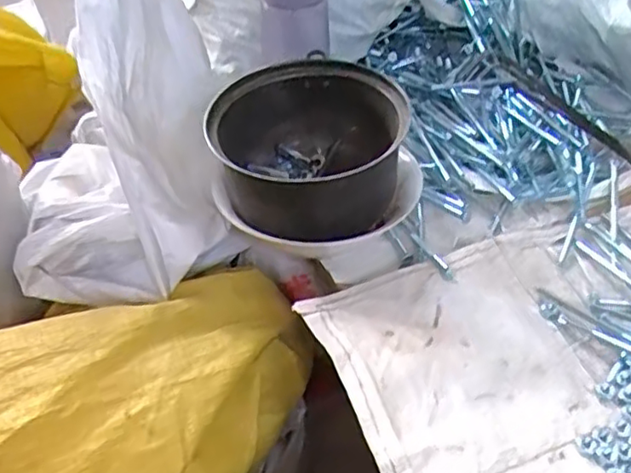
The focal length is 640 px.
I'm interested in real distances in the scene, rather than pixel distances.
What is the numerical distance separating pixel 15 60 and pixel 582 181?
0.71m

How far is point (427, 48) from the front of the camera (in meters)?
1.00

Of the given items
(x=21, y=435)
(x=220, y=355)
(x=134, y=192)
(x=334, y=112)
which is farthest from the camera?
(x=334, y=112)

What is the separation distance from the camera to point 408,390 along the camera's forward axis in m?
0.47

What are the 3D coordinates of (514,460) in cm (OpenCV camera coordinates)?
(13.6, 15.3, 43.5)

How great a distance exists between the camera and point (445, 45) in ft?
3.28

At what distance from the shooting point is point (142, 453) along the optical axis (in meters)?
0.47

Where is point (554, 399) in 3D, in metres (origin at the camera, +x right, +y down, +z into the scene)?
(0.180, 0.123, 0.481)

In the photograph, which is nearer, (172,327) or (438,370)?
(438,370)

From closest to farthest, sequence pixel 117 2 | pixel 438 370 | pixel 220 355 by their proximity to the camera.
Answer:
pixel 438 370
pixel 220 355
pixel 117 2

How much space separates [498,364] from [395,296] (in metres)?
0.11

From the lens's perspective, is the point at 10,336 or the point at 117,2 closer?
the point at 10,336

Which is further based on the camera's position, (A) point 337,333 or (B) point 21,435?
(A) point 337,333

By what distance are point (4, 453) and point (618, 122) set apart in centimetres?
75.3

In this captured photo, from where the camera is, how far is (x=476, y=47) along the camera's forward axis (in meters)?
0.89

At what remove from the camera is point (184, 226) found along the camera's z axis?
617 mm

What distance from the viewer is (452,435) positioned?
0.44m

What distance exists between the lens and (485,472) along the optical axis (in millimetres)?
423

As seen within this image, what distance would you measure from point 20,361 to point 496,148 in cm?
53.6

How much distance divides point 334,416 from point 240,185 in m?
0.33

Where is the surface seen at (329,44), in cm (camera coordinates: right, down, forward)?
(1.7, -23.2, 77.4)

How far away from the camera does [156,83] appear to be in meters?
0.74

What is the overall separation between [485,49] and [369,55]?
0.536 feet
